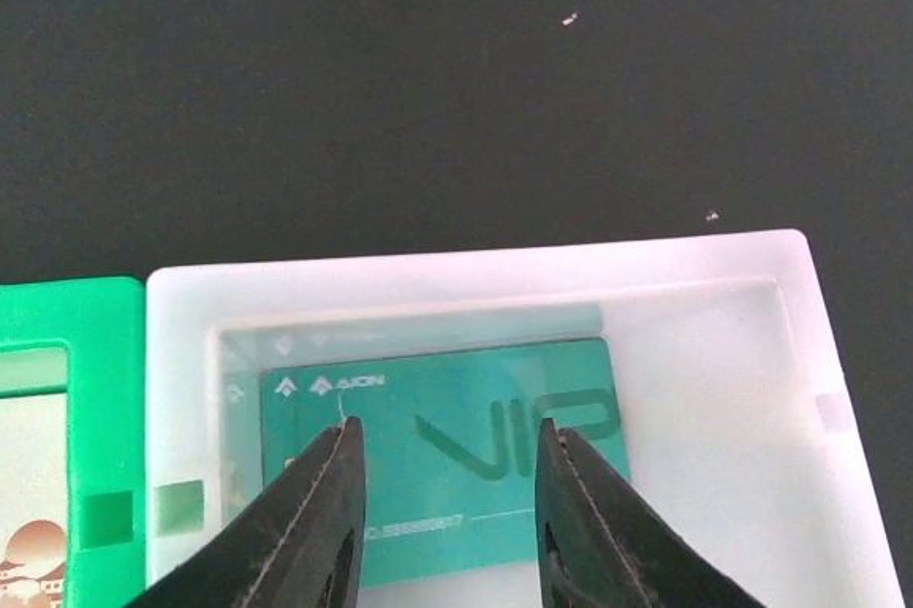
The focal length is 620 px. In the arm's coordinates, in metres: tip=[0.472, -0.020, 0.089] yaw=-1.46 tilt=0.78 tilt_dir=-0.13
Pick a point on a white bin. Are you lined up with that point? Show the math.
White bin: at (795, 338)
Spot straight below the gripper: (390, 453)
Error right in the picture ≈ 0.067 m
Error up in the picture ≈ 0.022 m
Picture right, in the arm's axes = (cos(yaw), sin(yaw)) = (cos(-1.46), sin(-1.46)) = (0.111, -0.994)
Picture up, in the arm's axes = (-sin(yaw), cos(yaw)) = (0.994, 0.111)
Move = error right × picture right + error up × picture up = 0.067 × (0.111, -0.994) + 0.022 × (0.994, 0.111) = (0.029, -0.064) m
Goal = tip + move = (0.472, -0.020) + (0.029, -0.064) = (0.501, -0.084) m
Length of the move = √(0.029² + (-0.064)²) = 0.070 m
Lined up (within 0.02 m)? 0.070 ≥ 0.02, so no
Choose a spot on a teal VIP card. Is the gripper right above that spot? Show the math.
Teal VIP card: at (462, 407)
Spot straight below the gripper: (390, 453)
Error right in the picture ≈ 0.019 m
Error up in the picture ≈ 0.012 m
Picture right, in the arm's axes = (cos(yaw), sin(yaw)) = (cos(-1.46), sin(-1.46)) = (0.111, -0.994)
Picture up, in the arm's axes = (-sin(yaw), cos(yaw)) = (0.994, 0.111)
Move = error right × picture right + error up × picture up = 0.019 × (0.111, -0.994) + 0.012 × (0.994, 0.111) = (0.014, -0.018) m
Goal = tip + move = (0.472, -0.020) + (0.014, -0.018) = (0.486, -0.038) m
Length of the move = √(0.014² + (-0.018)²) = 0.023 m
Lined up (within 0.02 m)? 0.023 ≥ 0.02, so no
